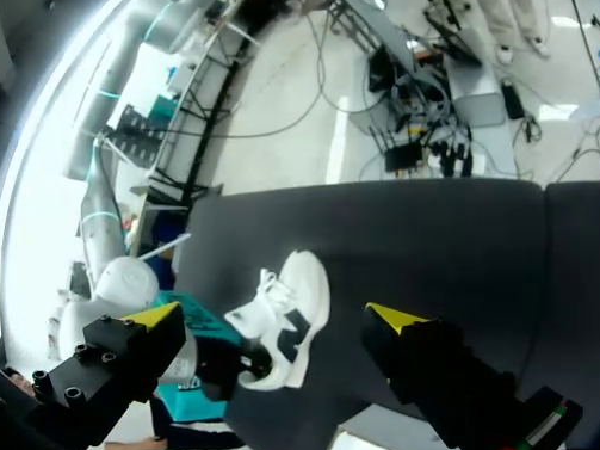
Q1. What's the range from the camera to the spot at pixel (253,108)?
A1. 266 centimeters

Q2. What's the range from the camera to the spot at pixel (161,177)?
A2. 281 centimeters

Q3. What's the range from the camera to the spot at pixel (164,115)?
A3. 246 centimeters

